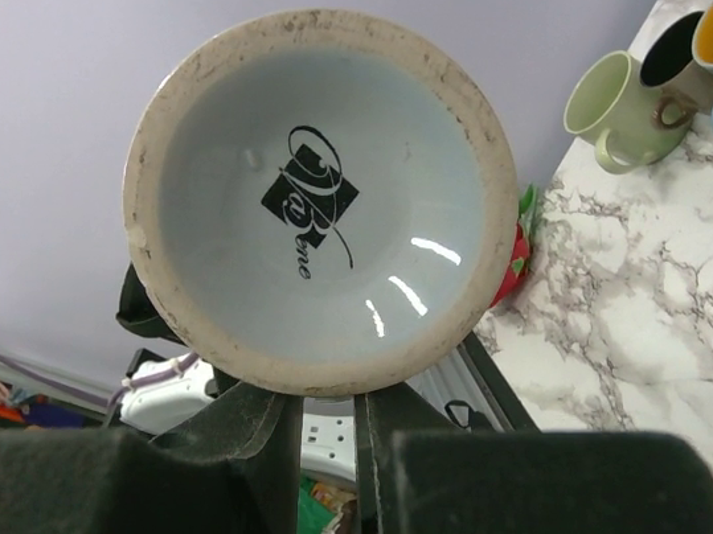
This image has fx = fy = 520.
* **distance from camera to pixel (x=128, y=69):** 63.6 cm
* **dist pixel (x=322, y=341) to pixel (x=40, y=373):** 81.7 cm
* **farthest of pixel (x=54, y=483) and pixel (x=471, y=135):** pixel (x=471, y=135)
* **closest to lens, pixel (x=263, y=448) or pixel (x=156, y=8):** pixel (x=263, y=448)
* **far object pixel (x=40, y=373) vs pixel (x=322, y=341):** pixel (x=40, y=373)
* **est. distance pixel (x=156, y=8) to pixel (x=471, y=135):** 66.1 cm
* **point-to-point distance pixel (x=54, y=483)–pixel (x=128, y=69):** 70.6 cm
